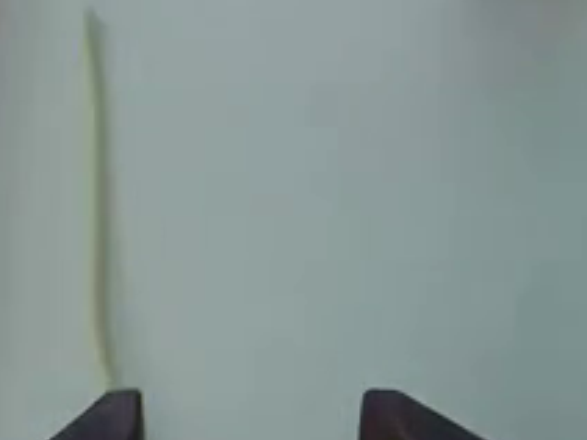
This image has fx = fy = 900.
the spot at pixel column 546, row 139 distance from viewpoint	373 mm
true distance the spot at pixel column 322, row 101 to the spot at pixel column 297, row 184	38 mm
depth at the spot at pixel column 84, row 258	366 mm
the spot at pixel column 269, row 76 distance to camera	386 mm
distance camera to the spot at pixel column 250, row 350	352 mm
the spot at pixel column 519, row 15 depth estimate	389 mm
